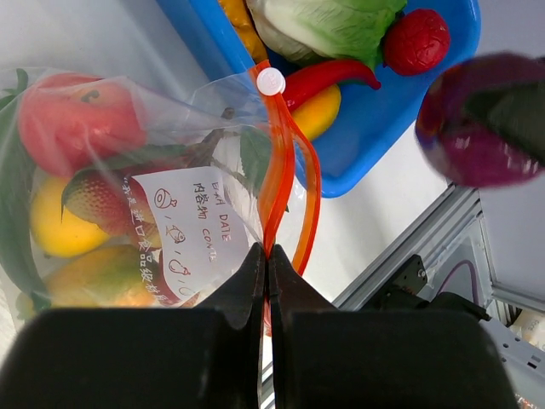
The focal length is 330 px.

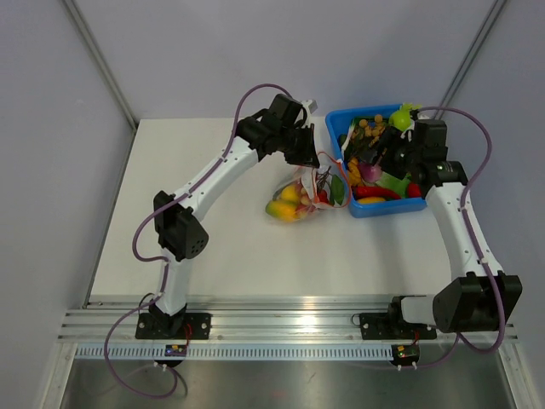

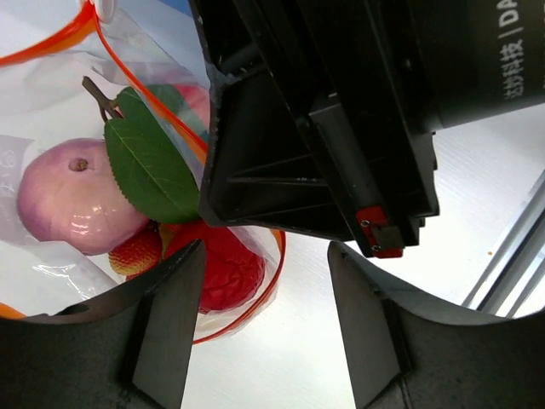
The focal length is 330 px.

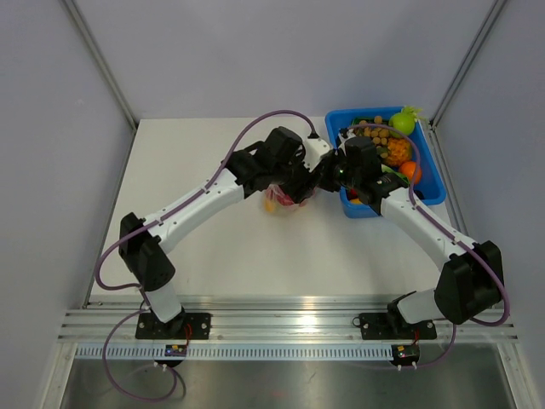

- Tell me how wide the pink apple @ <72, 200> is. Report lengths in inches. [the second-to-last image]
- 2.1 in, roughly.
